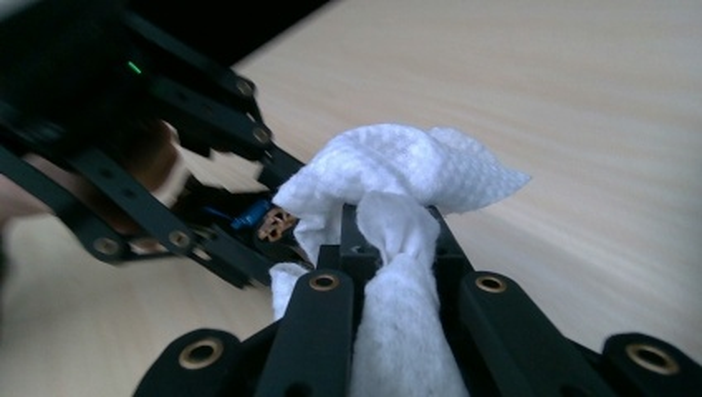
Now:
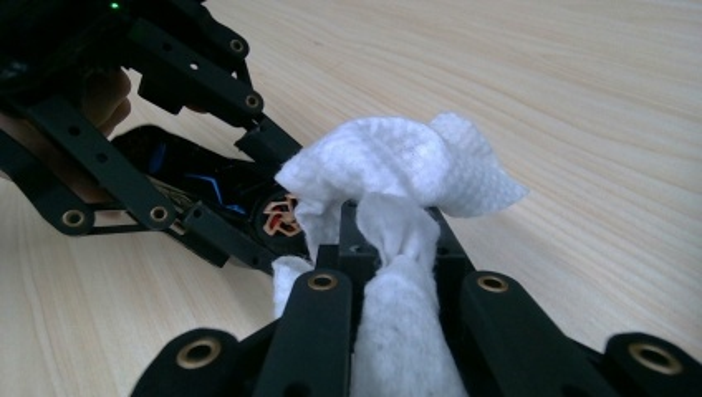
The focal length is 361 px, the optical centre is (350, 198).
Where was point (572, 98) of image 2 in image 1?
[560, 115]
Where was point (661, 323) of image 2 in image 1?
[650, 314]
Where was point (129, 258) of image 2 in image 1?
[180, 296]
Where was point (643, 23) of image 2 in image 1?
[626, 39]
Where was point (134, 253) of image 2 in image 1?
[184, 291]
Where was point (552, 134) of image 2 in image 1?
[542, 151]
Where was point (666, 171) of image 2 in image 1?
[652, 172]
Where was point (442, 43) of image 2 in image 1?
[441, 81]
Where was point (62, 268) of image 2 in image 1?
[127, 309]
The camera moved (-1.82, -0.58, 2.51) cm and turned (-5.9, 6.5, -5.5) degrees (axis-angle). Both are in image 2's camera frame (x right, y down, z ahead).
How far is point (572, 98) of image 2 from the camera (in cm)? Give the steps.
Match in image 1: (560, 115)
Lens distortion: small
Corrected for the turn = (560, 115) rotated by (5.9, -6.5, 5.5) degrees = (521, 99)
Parallax in x = 521 − 572 = -51 px
Pixels from centre = 521 − 350 = 171 px
Depth = (focal length × move right − pixels from centre × move ahead) / parallax = (361 × (-1.82) − 171 × 2.51) / (-51) = (-657.02 − 429.21) / (-51) = -1086.23 / (-51) = 21.3 cm
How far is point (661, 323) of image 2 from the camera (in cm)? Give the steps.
Match in image 1: (650, 314)
Lens distortion: small
Corrected for the turn = (650, 314) rotated by (5.9, -6.5, 5.5) degrees = (570, 290)
Parallax in x = 570 − 661 = -91 px
Pixels from centre = 570 − 350 = 220 px
Depth = (focal length × move right − pixels from centre × move ahead) / parallax = (361 × (-1.82) − 220 × 2.51) / (-91) = (-657.02 − 552.2) / (-91) = -1209.22 / (-91) = 13.3 cm
